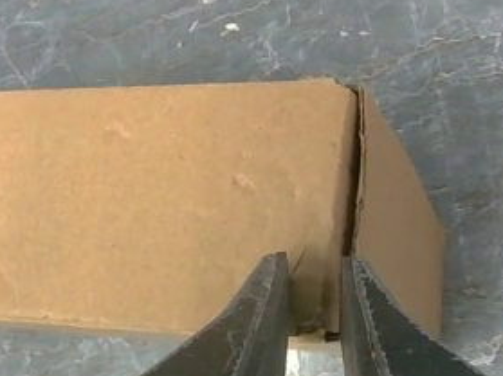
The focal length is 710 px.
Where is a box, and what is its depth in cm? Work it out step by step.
Position in the image: (98, 209)
Edges: (97, 90), (97, 330)
Size in pixels = 330 - 90 = 240 px
Real size: about 6.2 cm
Depth = focal length * real size / size in pixels = 710 * 6.2 / 240 = 18.3 cm
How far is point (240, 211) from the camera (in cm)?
16.1
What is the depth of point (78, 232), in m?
0.170
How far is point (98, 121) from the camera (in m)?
0.180
